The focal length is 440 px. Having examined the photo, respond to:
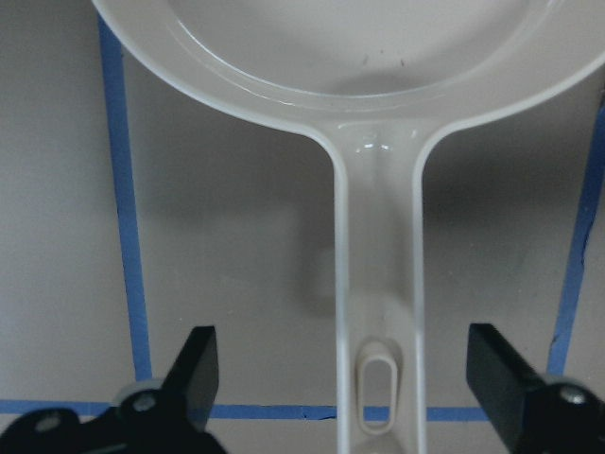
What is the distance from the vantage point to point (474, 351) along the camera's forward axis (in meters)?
0.139

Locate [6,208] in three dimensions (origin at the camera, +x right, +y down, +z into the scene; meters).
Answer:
(-0.157, -0.009, 0.227)

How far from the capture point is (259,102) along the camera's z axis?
0.189 metres

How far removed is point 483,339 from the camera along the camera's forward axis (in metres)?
0.130

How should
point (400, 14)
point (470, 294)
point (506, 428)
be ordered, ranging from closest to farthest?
point (506, 428)
point (400, 14)
point (470, 294)

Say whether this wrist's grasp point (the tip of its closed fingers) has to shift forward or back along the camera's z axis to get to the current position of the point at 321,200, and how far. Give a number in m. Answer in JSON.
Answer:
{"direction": "forward", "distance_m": 0.066}

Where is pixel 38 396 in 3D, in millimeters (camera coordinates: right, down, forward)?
(-160, 101, 260)

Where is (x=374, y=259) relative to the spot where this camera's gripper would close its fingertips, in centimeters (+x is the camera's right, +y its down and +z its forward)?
(1.3, -2.6, 0.7)

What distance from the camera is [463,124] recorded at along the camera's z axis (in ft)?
0.517

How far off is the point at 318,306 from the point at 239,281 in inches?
1.77

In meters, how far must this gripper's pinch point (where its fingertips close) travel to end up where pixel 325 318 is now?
0.086

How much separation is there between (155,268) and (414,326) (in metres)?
0.142

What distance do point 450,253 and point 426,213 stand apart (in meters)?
0.026

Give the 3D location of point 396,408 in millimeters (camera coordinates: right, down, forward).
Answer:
(33, 70, 169)

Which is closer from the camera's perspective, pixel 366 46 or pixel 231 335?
pixel 366 46

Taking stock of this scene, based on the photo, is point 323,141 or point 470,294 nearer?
point 323,141

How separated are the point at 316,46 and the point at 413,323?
5.09 inches

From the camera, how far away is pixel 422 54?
0.203 metres

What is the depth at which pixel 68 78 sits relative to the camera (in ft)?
0.687

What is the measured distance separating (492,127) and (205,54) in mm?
140

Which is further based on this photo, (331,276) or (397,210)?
(331,276)

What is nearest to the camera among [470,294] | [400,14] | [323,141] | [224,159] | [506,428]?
[506,428]

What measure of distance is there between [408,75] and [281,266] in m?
0.114

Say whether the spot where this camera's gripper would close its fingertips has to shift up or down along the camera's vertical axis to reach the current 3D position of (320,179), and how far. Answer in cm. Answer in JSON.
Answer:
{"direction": "up", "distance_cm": 6.2}

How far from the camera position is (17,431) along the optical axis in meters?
0.091

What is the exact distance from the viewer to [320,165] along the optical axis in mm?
221

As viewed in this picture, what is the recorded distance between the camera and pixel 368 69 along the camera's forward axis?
0.674 ft
